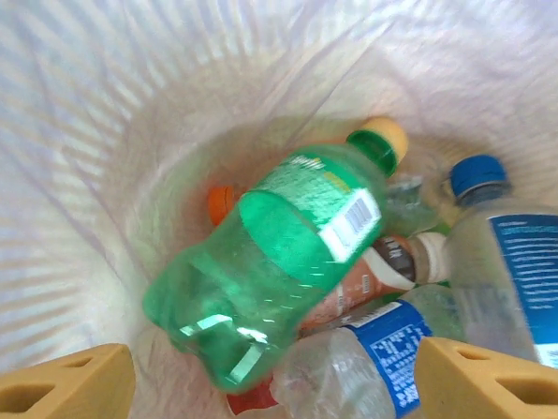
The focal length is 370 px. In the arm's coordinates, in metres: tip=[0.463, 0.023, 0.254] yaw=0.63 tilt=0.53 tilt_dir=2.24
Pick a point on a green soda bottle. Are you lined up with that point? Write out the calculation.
Green soda bottle: at (230, 300)
Going straight down, the gripper lands at: (273, 319)
Gap right in the picture ≈ -0.016 m
Gap up in the picture ≈ 0.007 m
Picture right, in the arm's axes = (cos(yaw), sin(yaw)) = (cos(0.63), sin(0.63)) = (0.808, 0.589)
Picture up, in the arm's axes = (-sin(yaw), cos(yaw)) = (-0.589, 0.808)
Move = gap right × picture right + gap up × picture up = -0.016 × (0.808, 0.589) + 0.007 × (-0.589, 0.808) = (-0.017, -0.004) m
New position = tip + move = (0.463, 0.023) + (-0.017, -0.004) = (0.446, 0.019) m
Length of the move = √((-0.017)² + (-0.004)²) = 0.017 m
Lined up (within 0.02 m)? 0.017 < 0.02, so yes
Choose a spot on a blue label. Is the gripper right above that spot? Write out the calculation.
Blue label: at (390, 332)
Going straight down, the gripper lands at: (273, 319)
Gap right in the picture ≈ 0.062 m
Gap up in the picture ≈ -0.017 m
Picture right, in the arm's axes = (cos(yaw), sin(yaw)) = (cos(0.63), sin(0.63)) = (0.808, 0.589)
Picture up, in the arm's axes = (-sin(yaw), cos(yaw)) = (-0.589, 0.808)
Move = gap right × picture right + gap up × picture up = 0.062 × (0.808, 0.589) + (-0.017) × (-0.589, 0.808) = (0.060, 0.023) m
New position = tip + move = (0.463, 0.023) + (0.060, 0.023) = (0.523, 0.046) m
Length of the move = √(0.060² + 0.023²) = 0.064 m
Lined up (within 0.02 m)? 0.064 ≥ 0.02, so no
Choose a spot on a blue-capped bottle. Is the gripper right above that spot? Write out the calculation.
Blue-capped bottle: at (509, 243)
Going straight down, the gripper lands at: (273, 319)
Gap right in the picture ≈ 0.113 m
Gap up in the picture ≈ 0.031 m
Picture right, in the arm's axes = (cos(yaw), sin(yaw)) = (cos(0.63), sin(0.63)) = (0.808, 0.589)
Picture up, in the arm's axes = (-sin(yaw), cos(yaw)) = (-0.589, 0.808)
Move = gap right × picture right + gap up × picture up = 0.113 × (0.808, 0.589) + 0.031 × (-0.589, 0.808) = (0.073, 0.092) m
New position = tip + move = (0.463, 0.023) + (0.073, 0.092) = (0.536, 0.115) m
Length of the move = √(0.073² + 0.092²) = 0.117 m
Lined up (within 0.02 m)? 0.117 ≥ 0.02, so no
